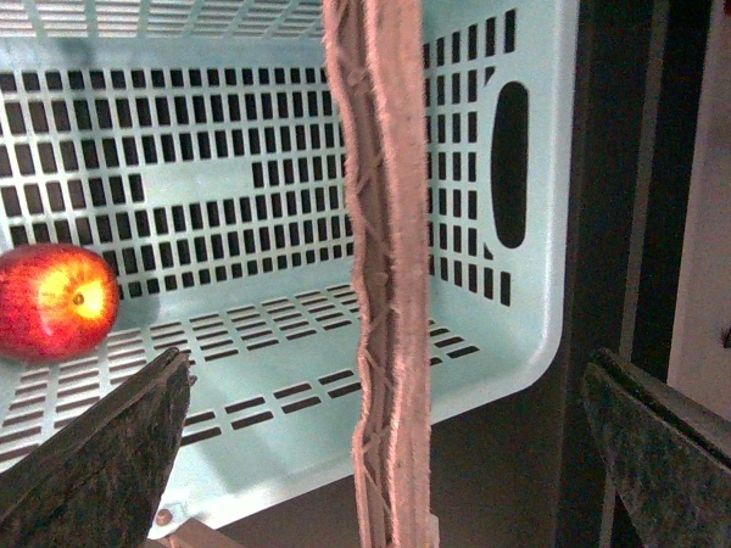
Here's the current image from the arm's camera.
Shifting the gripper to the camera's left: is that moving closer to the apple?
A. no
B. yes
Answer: B. yes
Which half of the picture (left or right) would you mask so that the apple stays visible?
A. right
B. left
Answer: A. right
